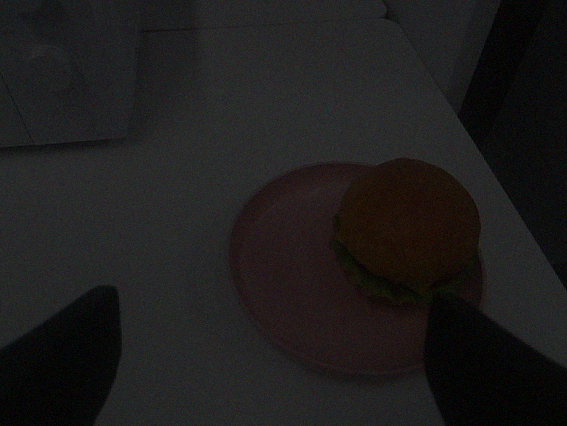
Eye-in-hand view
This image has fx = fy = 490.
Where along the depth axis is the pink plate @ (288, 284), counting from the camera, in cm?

Estimated at 38.6 centimetres.

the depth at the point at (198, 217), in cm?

Its depth is about 43.6 centimetres.

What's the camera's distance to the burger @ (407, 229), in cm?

Approximately 31.6 centimetres.

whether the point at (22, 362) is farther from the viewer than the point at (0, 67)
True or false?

False.

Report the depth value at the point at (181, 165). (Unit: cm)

I'd estimate 48.0 centimetres.

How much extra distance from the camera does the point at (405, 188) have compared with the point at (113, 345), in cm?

22.6 centimetres behind.

